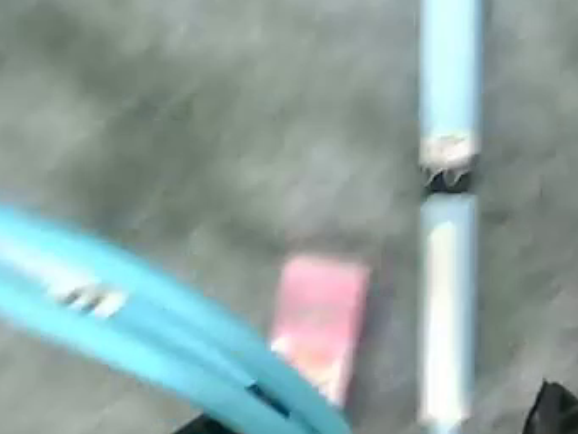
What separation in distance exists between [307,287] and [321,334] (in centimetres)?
1.1

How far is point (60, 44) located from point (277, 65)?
0.045m

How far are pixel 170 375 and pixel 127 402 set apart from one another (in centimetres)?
7.6

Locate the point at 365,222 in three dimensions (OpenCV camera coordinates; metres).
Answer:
(0.017, 0.001, 0.172)

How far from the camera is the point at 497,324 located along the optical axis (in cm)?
17.4

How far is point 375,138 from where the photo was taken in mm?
169

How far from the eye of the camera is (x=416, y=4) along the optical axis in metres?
0.165

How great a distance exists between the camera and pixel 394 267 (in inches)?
6.82

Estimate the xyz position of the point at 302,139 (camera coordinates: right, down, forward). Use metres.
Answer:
(0.003, -0.017, 0.170)

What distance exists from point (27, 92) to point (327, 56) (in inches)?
2.51

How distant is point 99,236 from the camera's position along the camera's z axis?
17.5 centimetres

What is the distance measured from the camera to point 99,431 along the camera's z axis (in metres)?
0.182

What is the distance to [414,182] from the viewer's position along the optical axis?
0.170 meters

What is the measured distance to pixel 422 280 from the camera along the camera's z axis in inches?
6.79

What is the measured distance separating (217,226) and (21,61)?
52 millimetres

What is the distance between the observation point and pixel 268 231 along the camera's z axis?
6.82 inches

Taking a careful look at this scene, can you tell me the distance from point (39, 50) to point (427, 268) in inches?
3.72

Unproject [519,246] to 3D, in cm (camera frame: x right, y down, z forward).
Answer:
(5.3, 0.7, 17.2)
